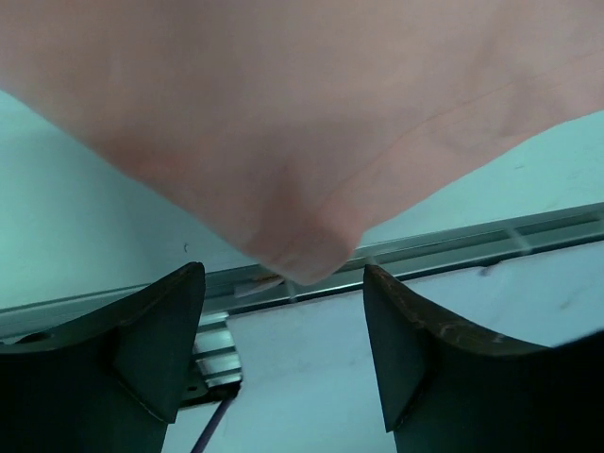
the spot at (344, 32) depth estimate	12 cm.
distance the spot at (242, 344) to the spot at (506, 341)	18 cm.
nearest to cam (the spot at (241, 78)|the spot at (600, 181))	The spot at (241, 78).
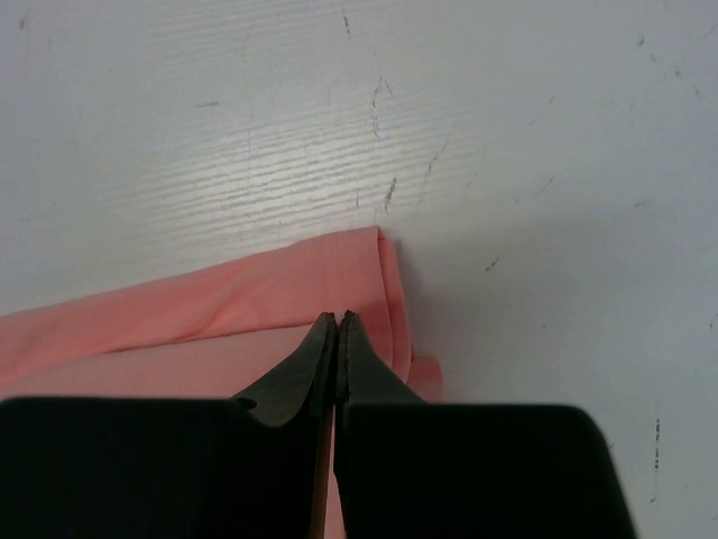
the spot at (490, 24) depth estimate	20 cm.
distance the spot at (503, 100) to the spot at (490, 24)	3 cm.
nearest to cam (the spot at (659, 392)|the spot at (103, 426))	The spot at (103, 426).
